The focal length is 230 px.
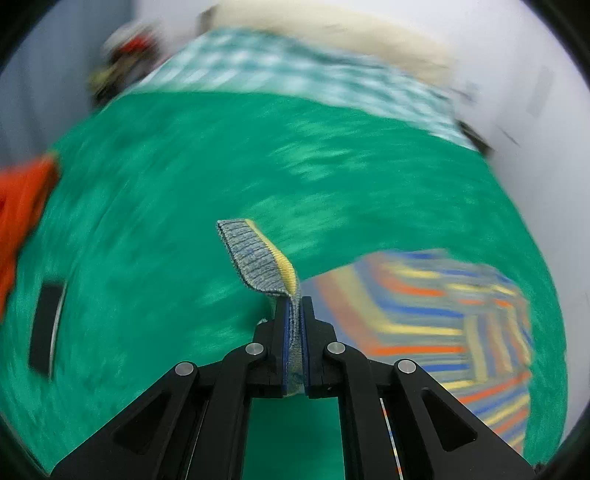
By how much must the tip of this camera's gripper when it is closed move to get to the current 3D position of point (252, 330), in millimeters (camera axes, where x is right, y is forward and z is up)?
(-40, 94, -52)

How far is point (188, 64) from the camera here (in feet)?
2.846

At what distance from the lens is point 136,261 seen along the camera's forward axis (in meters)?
0.248

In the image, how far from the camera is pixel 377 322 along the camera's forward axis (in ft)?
0.808

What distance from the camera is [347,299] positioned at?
0.854ft

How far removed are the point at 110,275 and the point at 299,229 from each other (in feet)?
0.886

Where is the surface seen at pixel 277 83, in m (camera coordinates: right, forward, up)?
(-0.061, 0.807, 0.706)

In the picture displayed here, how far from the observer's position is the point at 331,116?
2.032 feet

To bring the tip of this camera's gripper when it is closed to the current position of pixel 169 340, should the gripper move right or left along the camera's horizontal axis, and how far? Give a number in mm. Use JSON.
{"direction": "left", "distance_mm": 128}

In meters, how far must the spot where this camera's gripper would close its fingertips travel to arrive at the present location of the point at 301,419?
0.140

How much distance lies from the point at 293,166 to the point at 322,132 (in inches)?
7.89

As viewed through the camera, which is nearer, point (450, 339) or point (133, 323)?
point (133, 323)

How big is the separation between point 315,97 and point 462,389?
3.093 feet

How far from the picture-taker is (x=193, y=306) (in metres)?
0.228

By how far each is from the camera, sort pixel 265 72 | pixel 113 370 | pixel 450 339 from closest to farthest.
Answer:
pixel 113 370 → pixel 450 339 → pixel 265 72

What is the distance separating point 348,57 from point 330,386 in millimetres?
1425

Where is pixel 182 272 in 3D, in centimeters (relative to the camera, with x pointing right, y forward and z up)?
(-13.1, 25.1, -3.1)

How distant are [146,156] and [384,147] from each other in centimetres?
58.0

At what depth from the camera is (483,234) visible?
15.04 inches

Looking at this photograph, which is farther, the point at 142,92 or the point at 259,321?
the point at 142,92

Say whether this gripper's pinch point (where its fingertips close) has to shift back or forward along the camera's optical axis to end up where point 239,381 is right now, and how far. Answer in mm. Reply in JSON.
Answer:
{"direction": "back", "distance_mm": 71}

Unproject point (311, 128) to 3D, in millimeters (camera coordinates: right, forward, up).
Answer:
(50, 532, 304)

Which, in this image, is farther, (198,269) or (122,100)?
(122,100)

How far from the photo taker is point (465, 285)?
0.291m

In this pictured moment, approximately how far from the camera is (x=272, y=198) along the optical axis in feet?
1.131

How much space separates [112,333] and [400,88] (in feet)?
4.700

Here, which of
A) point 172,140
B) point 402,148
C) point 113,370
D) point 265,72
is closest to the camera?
point 113,370
